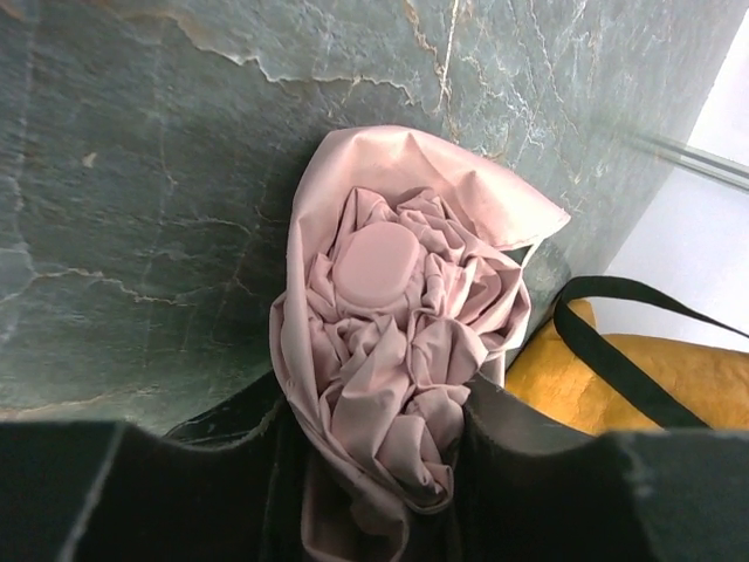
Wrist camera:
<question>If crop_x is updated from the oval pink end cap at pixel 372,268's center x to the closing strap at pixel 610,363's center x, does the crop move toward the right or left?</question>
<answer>Right.</answer>
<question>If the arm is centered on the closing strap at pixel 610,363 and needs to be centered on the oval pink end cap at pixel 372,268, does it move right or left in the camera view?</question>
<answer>Left.</answer>
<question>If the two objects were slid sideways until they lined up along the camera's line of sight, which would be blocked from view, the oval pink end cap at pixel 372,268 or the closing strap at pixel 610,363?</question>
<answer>The closing strap.</answer>
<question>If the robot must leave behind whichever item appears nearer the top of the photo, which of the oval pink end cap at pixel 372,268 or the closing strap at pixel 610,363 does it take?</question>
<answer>The closing strap.</answer>
